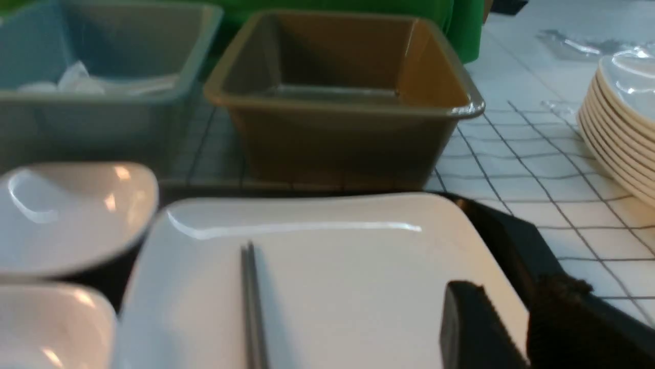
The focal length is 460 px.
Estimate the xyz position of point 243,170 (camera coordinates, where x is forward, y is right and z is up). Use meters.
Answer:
(0.471, -0.095, 0.023)

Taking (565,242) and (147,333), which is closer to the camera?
(147,333)

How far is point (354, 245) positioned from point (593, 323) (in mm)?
288

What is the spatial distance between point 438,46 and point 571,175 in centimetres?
19.5

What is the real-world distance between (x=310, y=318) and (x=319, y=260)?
0.181 ft

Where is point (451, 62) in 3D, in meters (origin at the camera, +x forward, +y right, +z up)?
(0.468, 0.116, 0.131)

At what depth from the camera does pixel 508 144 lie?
0.537 m

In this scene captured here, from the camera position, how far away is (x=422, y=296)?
0.331 m

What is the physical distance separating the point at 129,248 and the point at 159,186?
115 mm

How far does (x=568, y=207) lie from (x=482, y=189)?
7.8cm

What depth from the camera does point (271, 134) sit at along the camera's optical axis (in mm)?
380

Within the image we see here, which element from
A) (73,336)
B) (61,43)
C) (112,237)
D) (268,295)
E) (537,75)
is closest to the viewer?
(73,336)

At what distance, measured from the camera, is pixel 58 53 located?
590 millimetres

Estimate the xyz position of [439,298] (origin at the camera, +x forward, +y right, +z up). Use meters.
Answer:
(0.329, 0.073, -0.074)

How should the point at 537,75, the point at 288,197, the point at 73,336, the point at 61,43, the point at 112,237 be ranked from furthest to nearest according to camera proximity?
the point at 537,75 > the point at 61,43 > the point at 288,197 > the point at 112,237 > the point at 73,336

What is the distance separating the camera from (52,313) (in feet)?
0.935

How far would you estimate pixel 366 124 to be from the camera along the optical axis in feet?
1.223

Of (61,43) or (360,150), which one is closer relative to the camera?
(360,150)

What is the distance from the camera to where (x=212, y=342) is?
0.303 meters

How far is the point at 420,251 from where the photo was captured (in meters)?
0.368

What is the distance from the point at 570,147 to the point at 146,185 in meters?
0.446

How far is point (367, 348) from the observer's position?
0.972 ft

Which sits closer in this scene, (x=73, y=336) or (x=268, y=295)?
(x=73, y=336)
